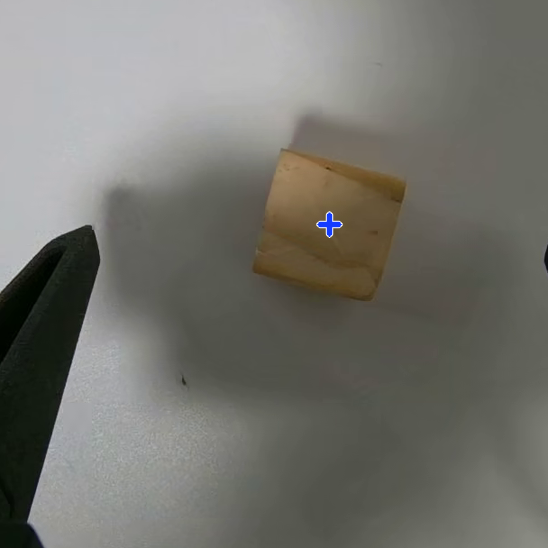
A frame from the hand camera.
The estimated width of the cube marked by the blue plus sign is 2.6 cm.
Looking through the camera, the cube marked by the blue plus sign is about 11.4 cm away.
